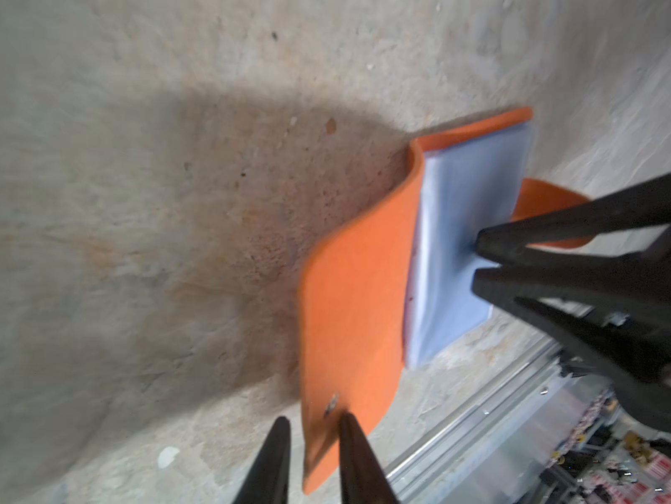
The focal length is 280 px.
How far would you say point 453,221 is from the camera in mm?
118

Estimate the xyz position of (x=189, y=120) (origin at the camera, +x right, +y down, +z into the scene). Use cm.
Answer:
(-3.4, -2.8, 6.4)

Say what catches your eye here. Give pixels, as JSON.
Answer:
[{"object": "snap stud", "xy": [331, 403]}]

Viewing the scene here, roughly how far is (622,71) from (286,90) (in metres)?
0.196

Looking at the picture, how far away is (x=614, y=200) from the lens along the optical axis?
10.5cm

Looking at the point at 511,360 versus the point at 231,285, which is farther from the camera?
the point at 511,360

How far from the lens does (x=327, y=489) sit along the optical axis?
0.540 ft

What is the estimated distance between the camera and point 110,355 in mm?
71

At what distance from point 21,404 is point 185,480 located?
0.212 ft

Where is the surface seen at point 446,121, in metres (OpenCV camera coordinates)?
(0.040, -0.044, 0.109)

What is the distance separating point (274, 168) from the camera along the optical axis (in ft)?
0.259

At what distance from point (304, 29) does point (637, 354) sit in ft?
0.494

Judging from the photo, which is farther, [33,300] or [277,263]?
[277,263]

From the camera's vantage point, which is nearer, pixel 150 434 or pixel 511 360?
pixel 150 434

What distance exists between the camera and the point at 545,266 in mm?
106

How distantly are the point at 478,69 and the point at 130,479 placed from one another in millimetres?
182

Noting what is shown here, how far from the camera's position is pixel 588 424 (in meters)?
0.677

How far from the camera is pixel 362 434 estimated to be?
0.259 feet
